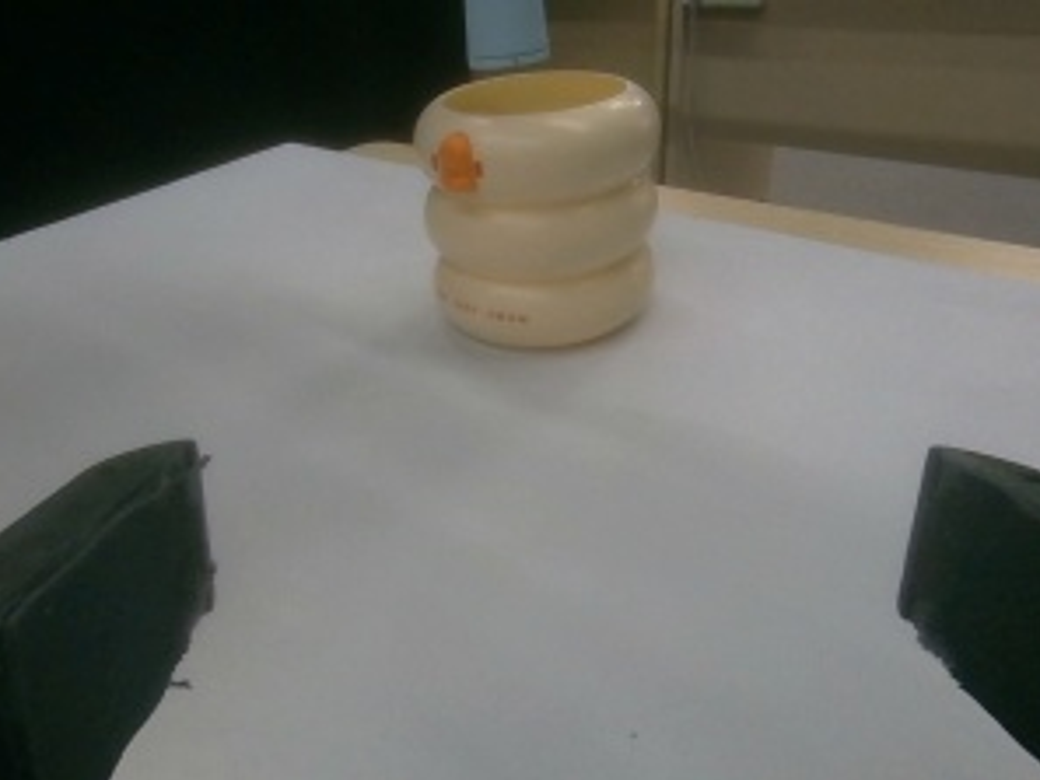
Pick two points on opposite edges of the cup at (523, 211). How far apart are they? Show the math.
Real size ≈ 9.7 cm
Edge pixels: (428, 223), (657, 195)
Size in the image = √((657 − 428)² + (223 − 195)²) = 231 px
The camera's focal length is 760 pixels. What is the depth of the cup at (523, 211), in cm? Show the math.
Depth = focal length × real size ÷ size in the image = 760 × 9.7 ÷ 231 = 31.9 cm
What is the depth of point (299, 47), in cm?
98.7
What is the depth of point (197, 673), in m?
0.21
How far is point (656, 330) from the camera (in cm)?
34.3
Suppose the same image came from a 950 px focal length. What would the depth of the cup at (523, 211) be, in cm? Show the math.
Depth = focal length × real size ÷ size in the image = 950 × 9.7 ÷ 231 = 39.9 cm
